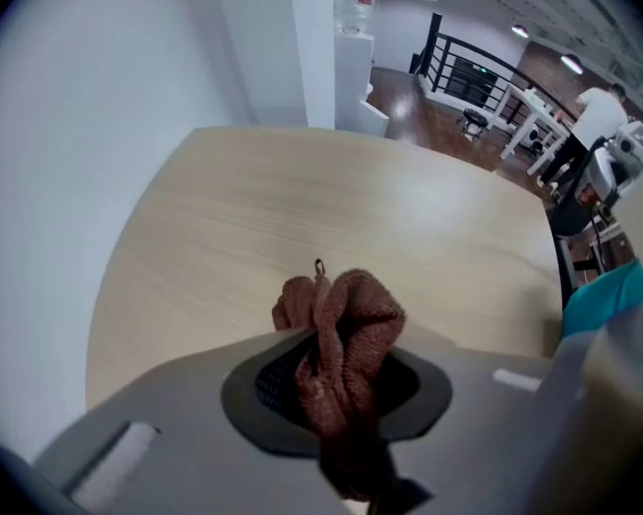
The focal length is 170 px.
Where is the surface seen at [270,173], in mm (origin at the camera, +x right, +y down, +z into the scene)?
(-93, -149, 281)

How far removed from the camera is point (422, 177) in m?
0.268

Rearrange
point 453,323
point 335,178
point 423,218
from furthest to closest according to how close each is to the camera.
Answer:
point 335,178
point 423,218
point 453,323

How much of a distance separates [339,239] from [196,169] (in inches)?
13.69

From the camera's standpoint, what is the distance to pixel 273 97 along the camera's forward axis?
494 millimetres

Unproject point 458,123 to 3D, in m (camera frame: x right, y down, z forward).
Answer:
(1.670, -1.607, 1.390)

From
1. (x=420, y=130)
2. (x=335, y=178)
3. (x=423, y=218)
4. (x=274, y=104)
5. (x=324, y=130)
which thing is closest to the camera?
(x=423, y=218)

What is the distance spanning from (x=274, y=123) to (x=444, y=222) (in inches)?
29.91

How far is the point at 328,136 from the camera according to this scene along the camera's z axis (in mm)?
309

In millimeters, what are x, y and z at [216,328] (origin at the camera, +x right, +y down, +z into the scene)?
(-138, 96, 202)

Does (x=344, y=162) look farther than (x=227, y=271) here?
Yes

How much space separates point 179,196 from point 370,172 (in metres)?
0.376

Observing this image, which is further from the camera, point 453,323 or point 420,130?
point 420,130

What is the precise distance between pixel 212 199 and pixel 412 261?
0.343 meters

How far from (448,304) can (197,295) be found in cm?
35.2

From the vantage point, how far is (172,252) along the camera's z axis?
0.789 ft

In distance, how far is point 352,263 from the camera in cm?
22.5

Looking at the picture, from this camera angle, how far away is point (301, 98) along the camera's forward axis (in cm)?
49.3

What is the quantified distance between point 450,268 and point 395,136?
5.278 ft

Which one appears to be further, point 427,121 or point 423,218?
point 427,121

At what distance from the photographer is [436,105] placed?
59.96 inches

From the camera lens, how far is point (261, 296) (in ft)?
0.704

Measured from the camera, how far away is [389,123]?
1338 millimetres
